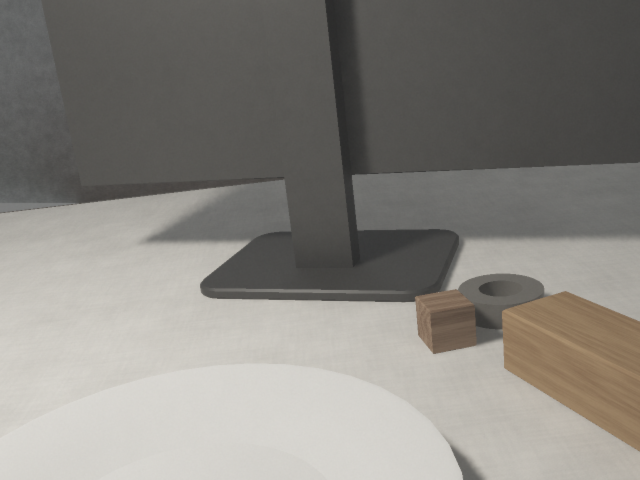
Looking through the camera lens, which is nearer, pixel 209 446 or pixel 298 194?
pixel 209 446

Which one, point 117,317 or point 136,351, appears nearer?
point 136,351

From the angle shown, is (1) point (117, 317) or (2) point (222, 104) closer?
(1) point (117, 317)

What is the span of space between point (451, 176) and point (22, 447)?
71.2cm

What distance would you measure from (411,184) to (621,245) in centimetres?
36.0

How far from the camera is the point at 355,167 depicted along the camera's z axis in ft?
2.079

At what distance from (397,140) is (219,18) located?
0.631ft

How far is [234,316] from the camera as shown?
0.585 meters

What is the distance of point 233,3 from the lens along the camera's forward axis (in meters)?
0.621

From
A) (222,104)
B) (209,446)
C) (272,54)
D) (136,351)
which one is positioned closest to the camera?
(209,446)

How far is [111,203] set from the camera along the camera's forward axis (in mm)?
1060

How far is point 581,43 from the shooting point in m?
0.545

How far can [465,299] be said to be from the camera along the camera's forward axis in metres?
0.485

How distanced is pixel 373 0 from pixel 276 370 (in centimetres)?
32.3

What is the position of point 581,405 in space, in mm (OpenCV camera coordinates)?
(143, 91, 388)

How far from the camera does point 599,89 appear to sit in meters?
0.551

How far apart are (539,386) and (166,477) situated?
22.0cm

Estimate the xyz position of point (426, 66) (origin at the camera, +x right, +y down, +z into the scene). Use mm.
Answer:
(88, -144, 587)

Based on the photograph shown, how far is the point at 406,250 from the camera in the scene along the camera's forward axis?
0.666m

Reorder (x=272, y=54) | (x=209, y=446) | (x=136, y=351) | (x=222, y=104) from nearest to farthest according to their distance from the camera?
(x=209, y=446), (x=136, y=351), (x=272, y=54), (x=222, y=104)

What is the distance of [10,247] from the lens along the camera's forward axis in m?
0.881

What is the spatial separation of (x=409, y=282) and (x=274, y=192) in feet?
1.492

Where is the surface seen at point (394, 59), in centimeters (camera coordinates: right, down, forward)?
(6.2, -15.1, 59.3)
